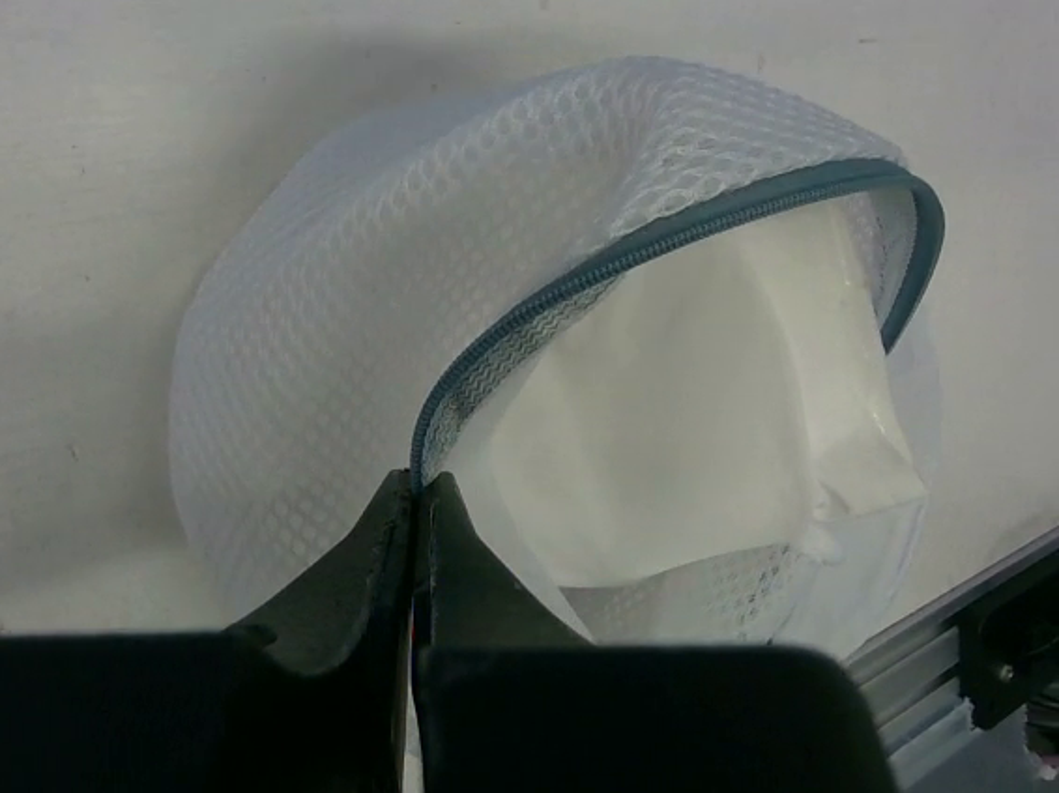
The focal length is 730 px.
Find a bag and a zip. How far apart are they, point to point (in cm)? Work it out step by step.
Bag: pixel (466, 259), depth: about 15.4 cm
Zip: pixel (794, 189), depth: about 13.1 cm
Gap across the image: about 6.0 cm
Depth gap = 15.4 - 13.1 = 2.3 cm
Total distance = sqrt(gap across the image^2 + depth gap^2) = sqrt(6.0^2 + 2.3^2) = 6.4 cm
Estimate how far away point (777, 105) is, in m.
0.142
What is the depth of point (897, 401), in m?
0.331
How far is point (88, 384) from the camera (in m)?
0.182
